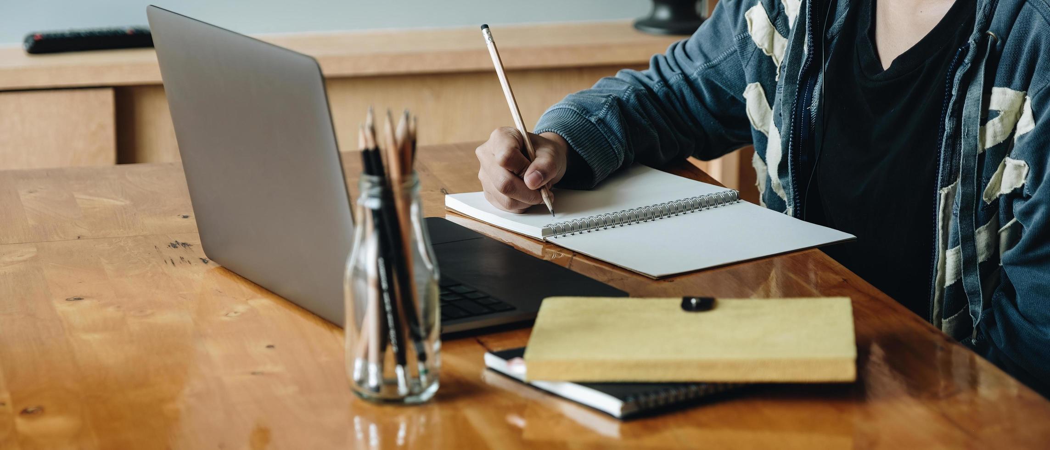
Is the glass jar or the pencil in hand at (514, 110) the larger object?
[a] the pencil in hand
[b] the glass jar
[a]

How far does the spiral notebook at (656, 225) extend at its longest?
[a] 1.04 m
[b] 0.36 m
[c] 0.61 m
[b]

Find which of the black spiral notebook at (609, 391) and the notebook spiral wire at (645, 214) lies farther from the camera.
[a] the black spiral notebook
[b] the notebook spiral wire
[b]

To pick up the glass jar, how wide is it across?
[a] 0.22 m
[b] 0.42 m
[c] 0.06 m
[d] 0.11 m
[c]

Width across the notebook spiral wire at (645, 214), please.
0.01 m

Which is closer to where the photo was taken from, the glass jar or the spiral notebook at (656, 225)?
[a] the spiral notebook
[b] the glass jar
[b]

